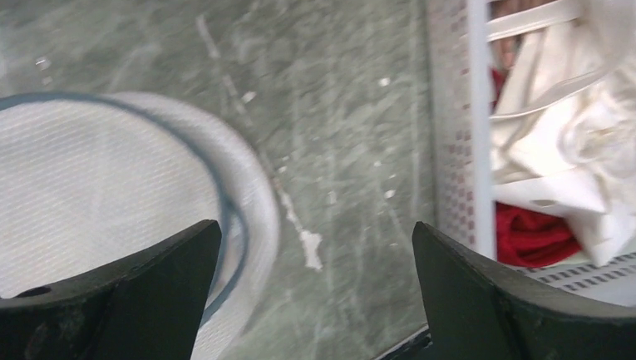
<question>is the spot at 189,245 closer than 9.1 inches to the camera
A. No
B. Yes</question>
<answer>B</answer>
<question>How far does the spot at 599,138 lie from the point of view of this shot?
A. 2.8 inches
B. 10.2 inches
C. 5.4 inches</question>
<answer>B</answer>
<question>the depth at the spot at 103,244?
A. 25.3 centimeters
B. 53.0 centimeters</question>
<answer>A</answer>
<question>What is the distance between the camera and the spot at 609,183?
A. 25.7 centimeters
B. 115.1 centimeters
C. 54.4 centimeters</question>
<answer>A</answer>
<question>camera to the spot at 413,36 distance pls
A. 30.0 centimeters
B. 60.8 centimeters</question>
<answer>A</answer>
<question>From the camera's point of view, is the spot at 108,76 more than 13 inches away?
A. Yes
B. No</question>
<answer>B</answer>
